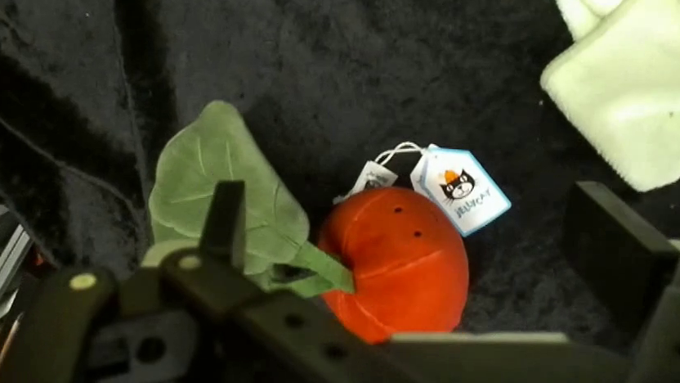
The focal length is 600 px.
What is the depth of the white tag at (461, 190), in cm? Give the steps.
True size ≈ 5.6 cm
Edge pixels: (421, 150), (492, 221)
Apparent size = √((492 − 421)² + (221 − 150)²) = 100 px
Depth = focal length × true size / apparent size = 600 × 5.6 / 100 = 33.6 cm
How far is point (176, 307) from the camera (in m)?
0.11
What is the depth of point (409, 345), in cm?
9.5
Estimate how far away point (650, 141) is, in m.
0.28
